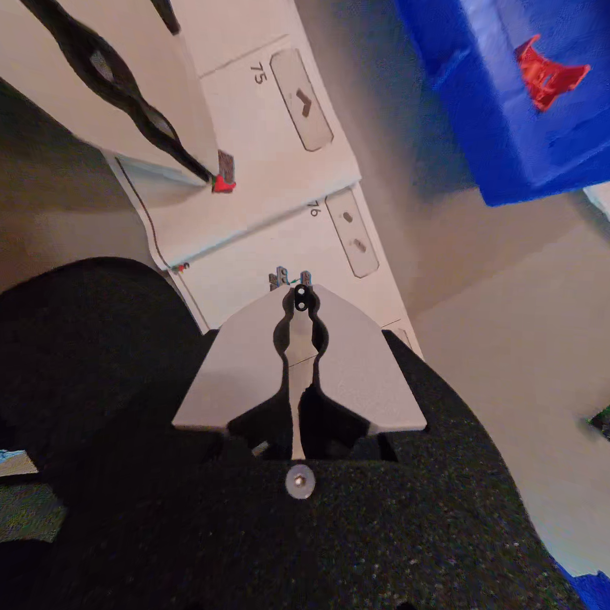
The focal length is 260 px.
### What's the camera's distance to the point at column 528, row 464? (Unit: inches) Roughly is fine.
Roughly 8 inches.

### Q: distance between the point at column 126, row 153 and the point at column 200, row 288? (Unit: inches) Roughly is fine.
Roughly 3 inches.

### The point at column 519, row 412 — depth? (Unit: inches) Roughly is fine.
Roughly 7 inches.

